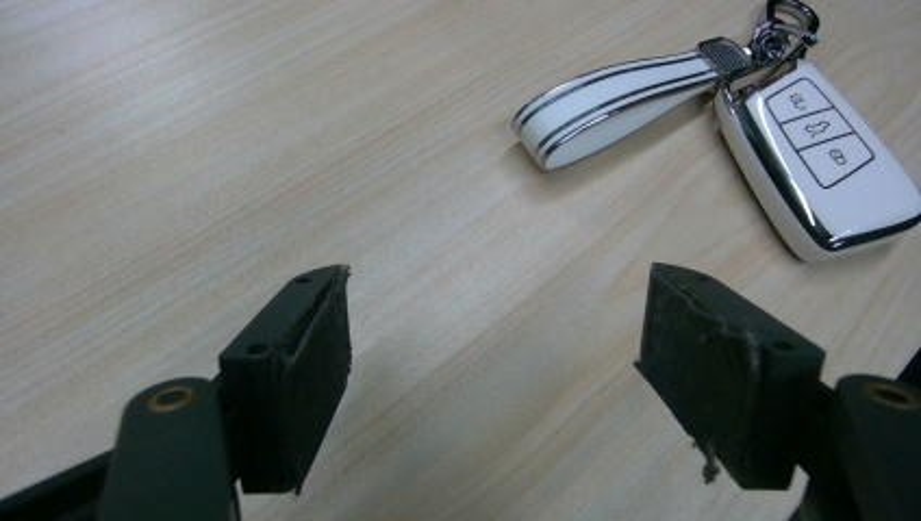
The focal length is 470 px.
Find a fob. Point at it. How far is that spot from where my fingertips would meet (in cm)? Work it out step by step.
Where the fingertips would meet: at (500, 292), depth ≈ 11.4 cm
Fob: at (833, 185), depth ≈ 13.5 cm
Forward = object depth - fingertip depth = 13.5 - 11.4 = 2.1 cm
Right of the fingertips ≈ 9.8 cm
Down from the fingertips ≈ -2.9 cm
Total distance = √(forward² + right² + down²) = √(2.1² + 9.8² + (-2.9)²) = 10.4 cm
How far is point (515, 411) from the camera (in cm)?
11.8
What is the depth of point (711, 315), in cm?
7.5
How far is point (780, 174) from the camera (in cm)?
14.0
